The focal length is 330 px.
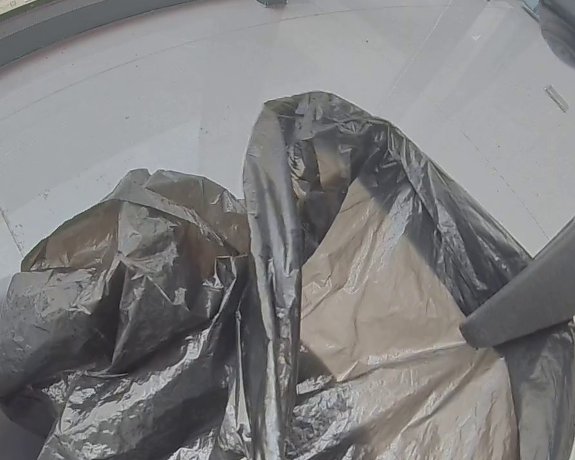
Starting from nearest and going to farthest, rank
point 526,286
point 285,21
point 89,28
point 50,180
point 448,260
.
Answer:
point 526,286 → point 448,260 → point 50,180 → point 89,28 → point 285,21

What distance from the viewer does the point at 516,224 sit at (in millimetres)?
610

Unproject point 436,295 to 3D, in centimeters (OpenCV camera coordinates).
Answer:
(5.3, 2.2, 11.3)

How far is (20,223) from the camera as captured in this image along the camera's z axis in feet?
1.126

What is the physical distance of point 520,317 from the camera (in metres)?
0.088

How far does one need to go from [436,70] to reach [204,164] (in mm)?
665

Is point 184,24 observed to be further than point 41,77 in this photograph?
Yes

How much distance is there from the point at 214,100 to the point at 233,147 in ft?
0.324

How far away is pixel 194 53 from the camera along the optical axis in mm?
563

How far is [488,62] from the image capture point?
3.146 feet

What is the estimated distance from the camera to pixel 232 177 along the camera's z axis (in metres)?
0.457

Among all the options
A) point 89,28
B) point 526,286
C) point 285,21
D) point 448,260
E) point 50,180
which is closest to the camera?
point 526,286

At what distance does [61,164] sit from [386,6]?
96.6cm

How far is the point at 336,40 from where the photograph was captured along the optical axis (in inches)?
27.89

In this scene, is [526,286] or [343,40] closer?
[526,286]

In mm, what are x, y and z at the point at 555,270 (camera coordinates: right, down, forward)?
(74, 8, 79)

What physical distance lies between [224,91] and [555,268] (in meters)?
0.539

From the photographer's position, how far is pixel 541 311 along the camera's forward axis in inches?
3.27

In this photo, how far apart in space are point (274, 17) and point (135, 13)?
0.289 m

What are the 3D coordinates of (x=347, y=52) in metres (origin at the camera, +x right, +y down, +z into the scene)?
(0.130, -0.382, 0.694)

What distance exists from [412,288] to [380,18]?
37.82 inches

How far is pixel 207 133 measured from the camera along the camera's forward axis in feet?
1.580

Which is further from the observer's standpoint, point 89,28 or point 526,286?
point 89,28
